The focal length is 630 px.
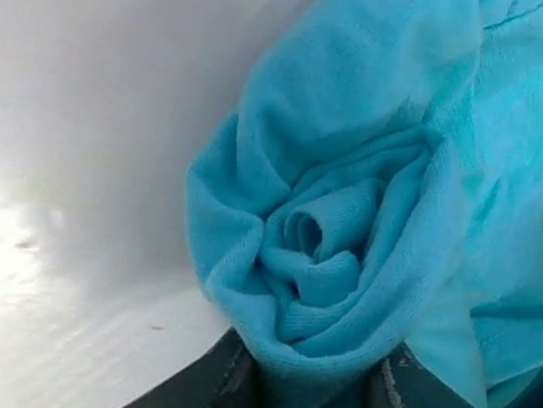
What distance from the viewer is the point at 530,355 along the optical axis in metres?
0.18

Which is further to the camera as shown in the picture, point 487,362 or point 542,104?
point 487,362

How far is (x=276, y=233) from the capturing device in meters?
0.14

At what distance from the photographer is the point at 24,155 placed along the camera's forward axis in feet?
0.46

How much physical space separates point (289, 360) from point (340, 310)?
1.6 centimetres

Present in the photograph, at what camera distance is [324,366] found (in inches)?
4.61

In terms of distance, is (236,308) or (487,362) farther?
(487,362)

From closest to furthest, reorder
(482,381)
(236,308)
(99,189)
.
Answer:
(236,308)
(99,189)
(482,381)

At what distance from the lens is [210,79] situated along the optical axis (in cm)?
14.4

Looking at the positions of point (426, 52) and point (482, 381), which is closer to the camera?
point (426, 52)

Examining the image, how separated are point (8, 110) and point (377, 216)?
79 mm

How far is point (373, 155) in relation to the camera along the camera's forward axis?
5.64 inches

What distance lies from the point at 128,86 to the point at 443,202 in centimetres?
7.2

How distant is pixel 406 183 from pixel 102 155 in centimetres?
6.7

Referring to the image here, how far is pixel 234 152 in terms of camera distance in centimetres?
14.0

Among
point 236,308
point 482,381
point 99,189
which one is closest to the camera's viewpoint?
point 236,308

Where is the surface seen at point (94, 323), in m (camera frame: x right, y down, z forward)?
(-0.044, 0.030, 0.161)

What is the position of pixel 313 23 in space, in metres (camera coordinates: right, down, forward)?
(0.009, -0.038, 0.135)

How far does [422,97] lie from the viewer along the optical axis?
0.470 feet

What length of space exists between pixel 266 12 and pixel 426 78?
3.8 centimetres

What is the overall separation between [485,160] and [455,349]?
5.0 centimetres

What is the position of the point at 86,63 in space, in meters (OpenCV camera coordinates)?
(-0.037, -0.028, 0.135)

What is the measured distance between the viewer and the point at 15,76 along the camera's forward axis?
0.435 ft
